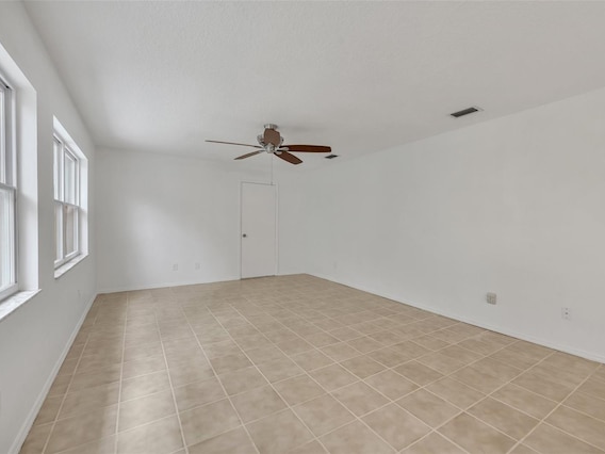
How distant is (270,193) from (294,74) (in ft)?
13.7

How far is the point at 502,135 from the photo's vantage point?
317 centimetres

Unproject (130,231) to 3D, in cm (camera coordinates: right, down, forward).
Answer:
(-294, 8, 508)

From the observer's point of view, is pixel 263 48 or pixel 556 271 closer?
pixel 263 48

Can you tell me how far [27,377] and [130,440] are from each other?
0.73m

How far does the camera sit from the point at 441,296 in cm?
380

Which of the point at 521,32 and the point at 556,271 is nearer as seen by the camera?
the point at 521,32

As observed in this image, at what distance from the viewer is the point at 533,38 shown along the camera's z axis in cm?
183

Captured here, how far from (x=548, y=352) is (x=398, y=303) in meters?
1.90

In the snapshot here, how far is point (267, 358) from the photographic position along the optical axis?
8.53 feet

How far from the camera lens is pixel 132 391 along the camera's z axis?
2112 mm

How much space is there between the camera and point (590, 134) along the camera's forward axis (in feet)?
8.34

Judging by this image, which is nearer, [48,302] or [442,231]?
[48,302]

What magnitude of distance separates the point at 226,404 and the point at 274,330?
132cm

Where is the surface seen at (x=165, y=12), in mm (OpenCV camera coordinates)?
(-798, -1258, 1727)

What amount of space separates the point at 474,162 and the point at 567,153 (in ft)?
2.93

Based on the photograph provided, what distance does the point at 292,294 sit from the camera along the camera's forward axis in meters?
4.88

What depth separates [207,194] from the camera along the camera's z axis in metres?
5.71

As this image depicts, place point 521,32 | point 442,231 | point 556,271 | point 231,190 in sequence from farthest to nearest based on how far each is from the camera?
1. point 231,190
2. point 442,231
3. point 556,271
4. point 521,32

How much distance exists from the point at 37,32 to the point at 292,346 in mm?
3047

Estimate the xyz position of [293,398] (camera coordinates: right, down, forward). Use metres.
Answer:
(-0.06, 1.19, 2.01)

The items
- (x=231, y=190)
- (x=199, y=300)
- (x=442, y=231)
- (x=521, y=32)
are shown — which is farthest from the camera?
(x=231, y=190)

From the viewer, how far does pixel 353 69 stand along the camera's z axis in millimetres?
2288
